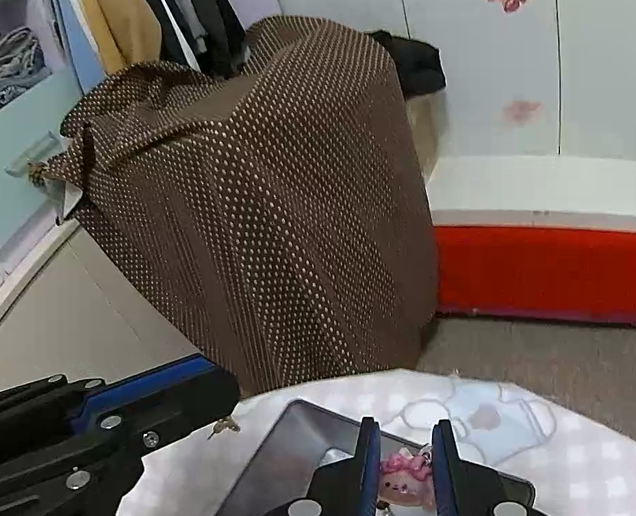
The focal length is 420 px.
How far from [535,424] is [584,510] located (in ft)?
0.222

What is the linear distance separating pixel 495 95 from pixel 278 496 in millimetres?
1139

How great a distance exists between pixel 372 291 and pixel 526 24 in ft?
2.604

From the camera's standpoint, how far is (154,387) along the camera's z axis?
5.15 inches

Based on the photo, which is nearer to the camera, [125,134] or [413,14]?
[125,134]

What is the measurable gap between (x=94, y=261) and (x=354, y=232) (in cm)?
53.8

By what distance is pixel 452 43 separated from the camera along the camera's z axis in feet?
3.273

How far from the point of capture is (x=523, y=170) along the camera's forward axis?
1035mm

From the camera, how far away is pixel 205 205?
619mm

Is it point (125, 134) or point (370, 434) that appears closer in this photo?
point (370, 434)

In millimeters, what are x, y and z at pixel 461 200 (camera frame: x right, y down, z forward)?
(348, -149, 1003)

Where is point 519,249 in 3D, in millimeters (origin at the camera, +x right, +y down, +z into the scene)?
(469, -31, 915)

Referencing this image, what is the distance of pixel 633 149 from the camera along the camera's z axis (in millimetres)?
925

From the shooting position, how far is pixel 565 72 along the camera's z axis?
2.958ft

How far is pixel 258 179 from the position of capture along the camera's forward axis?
1.801 feet

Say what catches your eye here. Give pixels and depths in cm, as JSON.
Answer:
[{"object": "pink doll charm", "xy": [404, 477], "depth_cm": 11.2}, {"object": "red bench", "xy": [562, 265], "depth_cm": 88.7}, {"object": "tray", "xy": [295, 449], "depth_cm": 22.4}]

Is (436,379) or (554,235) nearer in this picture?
(436,379)

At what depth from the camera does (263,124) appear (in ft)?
1.858
